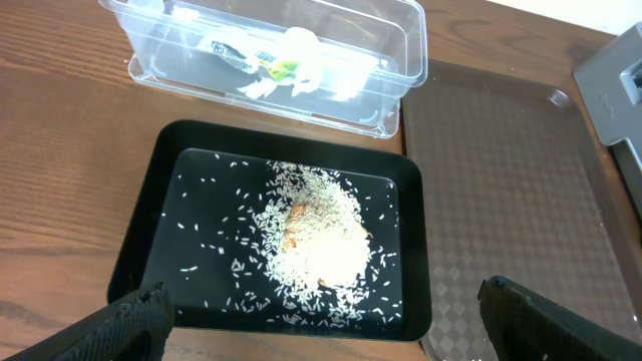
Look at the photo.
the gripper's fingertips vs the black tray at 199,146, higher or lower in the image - lower
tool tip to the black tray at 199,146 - 295 millimeters
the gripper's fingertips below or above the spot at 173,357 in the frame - above
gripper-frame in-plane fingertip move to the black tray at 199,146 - left by 133 millimeters, then down by 48 millimeters
